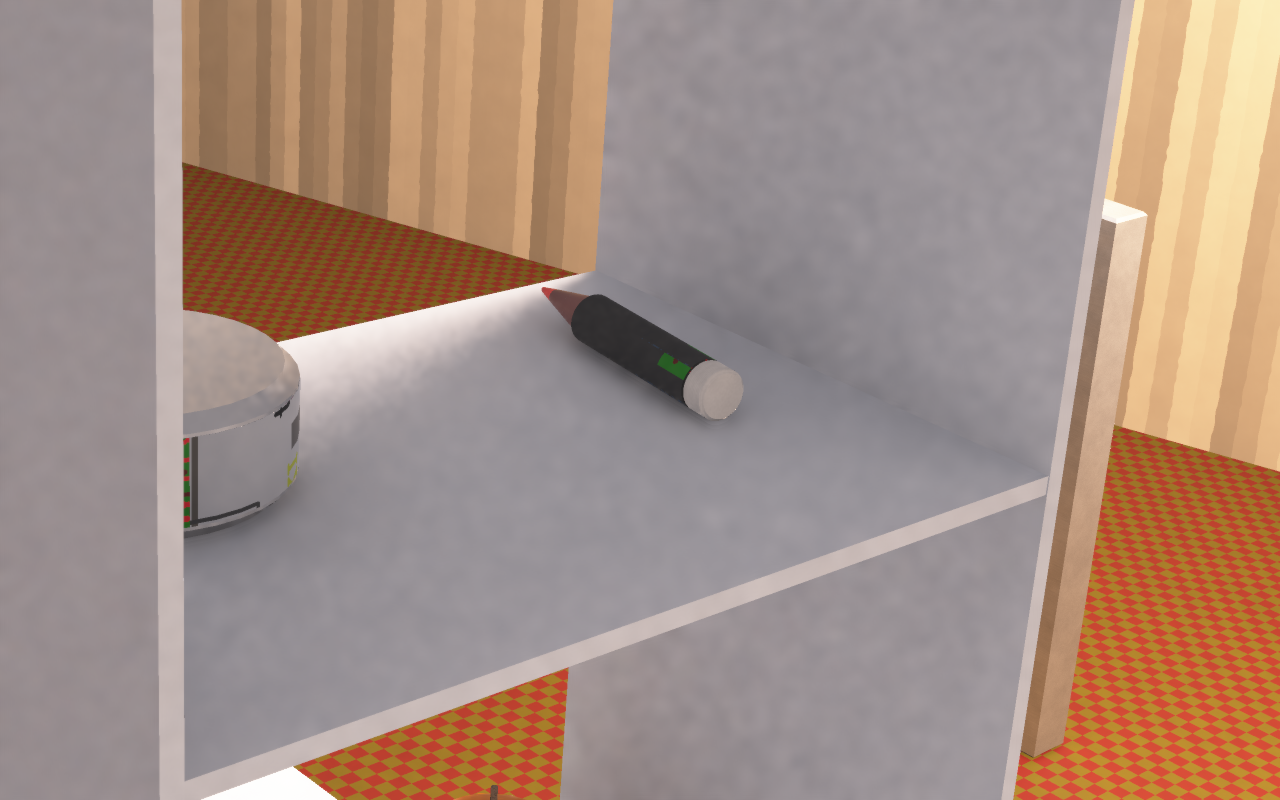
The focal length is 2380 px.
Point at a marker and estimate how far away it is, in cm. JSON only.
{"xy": [651, 353], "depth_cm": 72.1}
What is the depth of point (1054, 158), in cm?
66.3
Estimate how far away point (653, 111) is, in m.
0.785
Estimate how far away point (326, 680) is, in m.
0.551
